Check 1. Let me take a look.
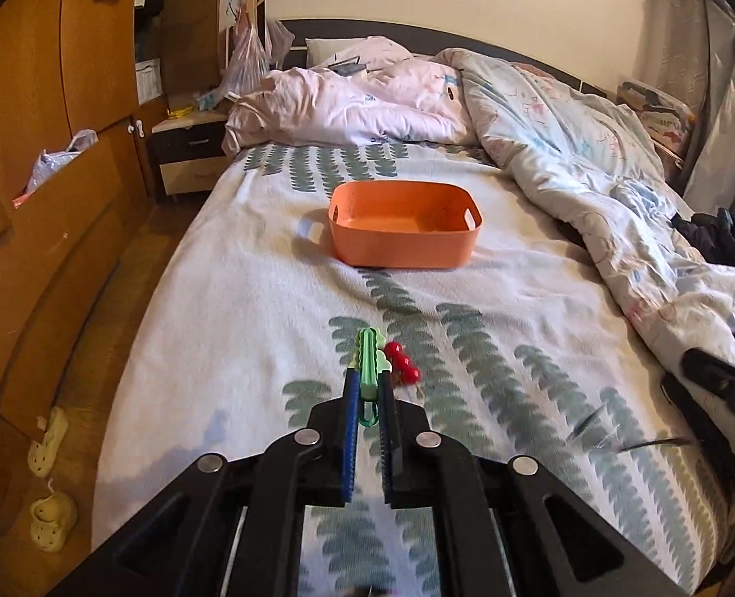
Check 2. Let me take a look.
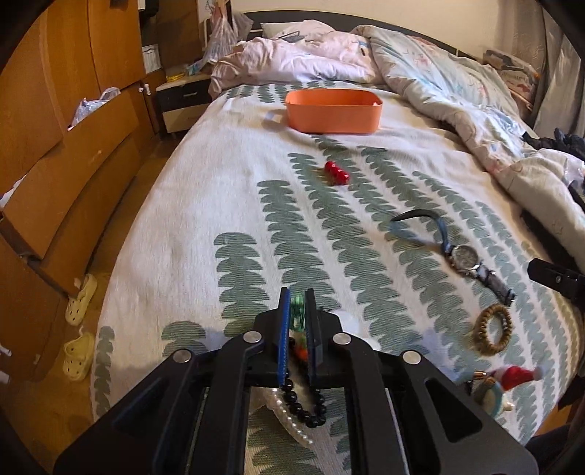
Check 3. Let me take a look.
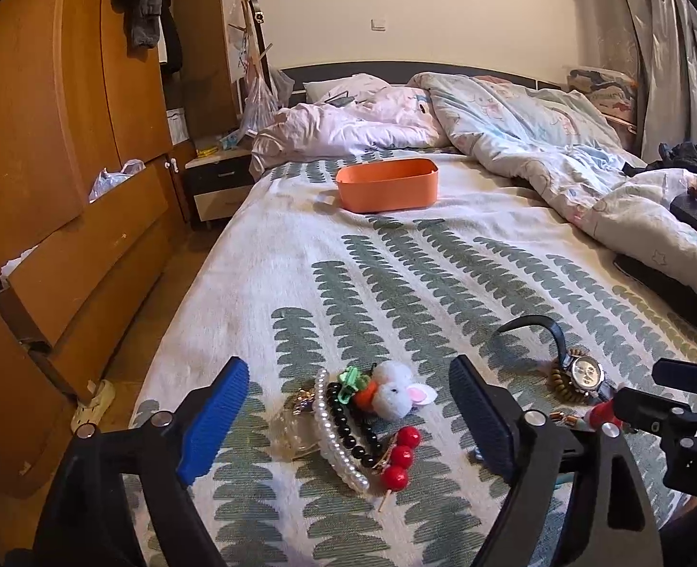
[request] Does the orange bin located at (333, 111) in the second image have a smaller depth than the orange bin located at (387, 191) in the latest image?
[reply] Yes
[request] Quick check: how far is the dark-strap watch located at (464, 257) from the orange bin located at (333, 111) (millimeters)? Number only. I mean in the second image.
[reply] 331
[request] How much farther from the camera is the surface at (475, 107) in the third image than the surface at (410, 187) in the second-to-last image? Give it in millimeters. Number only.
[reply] 690
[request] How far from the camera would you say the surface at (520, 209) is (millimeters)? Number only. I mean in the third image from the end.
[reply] 584
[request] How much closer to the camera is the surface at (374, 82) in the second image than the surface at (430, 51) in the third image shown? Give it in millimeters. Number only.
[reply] 593
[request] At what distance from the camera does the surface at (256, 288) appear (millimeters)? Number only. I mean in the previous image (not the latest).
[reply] 205
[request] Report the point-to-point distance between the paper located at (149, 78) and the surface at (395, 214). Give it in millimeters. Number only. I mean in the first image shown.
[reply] 1556
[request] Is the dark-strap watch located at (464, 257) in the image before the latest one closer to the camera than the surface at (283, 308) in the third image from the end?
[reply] Yes
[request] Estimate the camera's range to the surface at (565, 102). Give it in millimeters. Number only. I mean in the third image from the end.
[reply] 884
